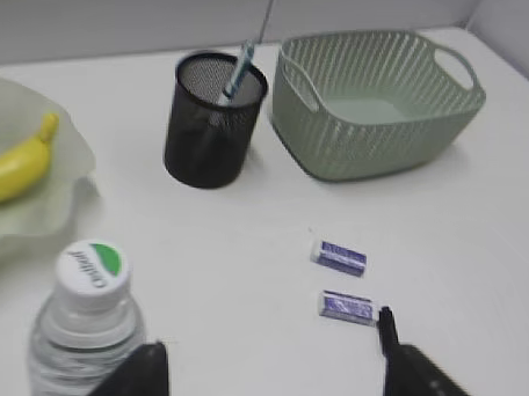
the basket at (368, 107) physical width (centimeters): 22.2
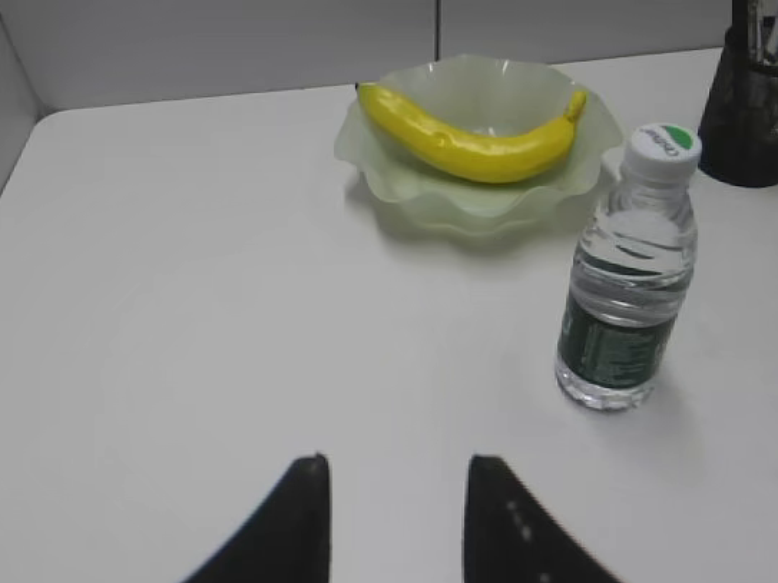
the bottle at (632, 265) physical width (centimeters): 5.6
